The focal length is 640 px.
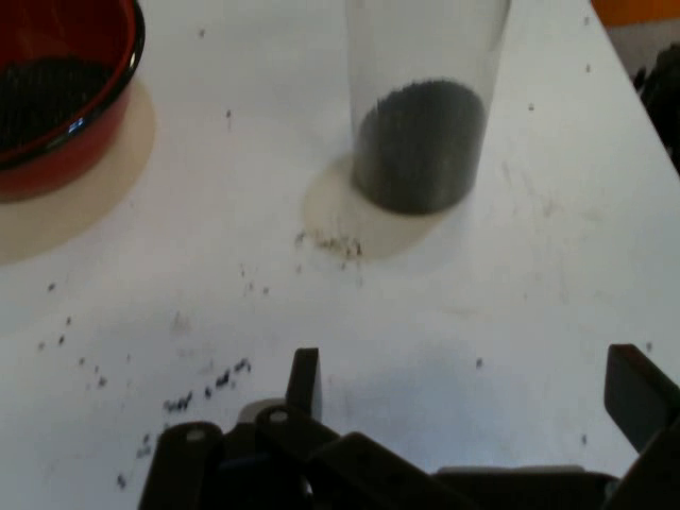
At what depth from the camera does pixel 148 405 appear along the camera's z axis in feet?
0.926

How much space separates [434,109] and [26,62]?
10.36 inches

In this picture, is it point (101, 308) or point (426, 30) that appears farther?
point (101, 308)

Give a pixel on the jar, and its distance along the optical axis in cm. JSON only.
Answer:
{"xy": [423, 116], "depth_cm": 26.2}

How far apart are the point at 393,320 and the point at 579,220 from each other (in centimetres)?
10.5

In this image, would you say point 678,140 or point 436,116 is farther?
point 678,140

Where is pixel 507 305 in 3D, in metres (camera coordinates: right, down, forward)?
(0.076, 0.023, 0.294)

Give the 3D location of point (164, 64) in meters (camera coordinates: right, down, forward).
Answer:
(-0.107, -0.117, 0.395)

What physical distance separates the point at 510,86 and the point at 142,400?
0.255 meters

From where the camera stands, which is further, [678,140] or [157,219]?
[678,140]

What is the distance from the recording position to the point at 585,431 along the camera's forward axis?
26.2 cm

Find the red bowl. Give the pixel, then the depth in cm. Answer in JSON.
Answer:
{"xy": [58, 95], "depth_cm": 36.3}

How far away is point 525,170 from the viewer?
333 mm

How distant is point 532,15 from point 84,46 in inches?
10.49

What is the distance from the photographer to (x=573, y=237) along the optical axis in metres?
0.310

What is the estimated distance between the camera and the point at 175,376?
28.8 cm

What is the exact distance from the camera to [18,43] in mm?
383

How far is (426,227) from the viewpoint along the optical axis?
319mm

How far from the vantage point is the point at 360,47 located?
24.7cm
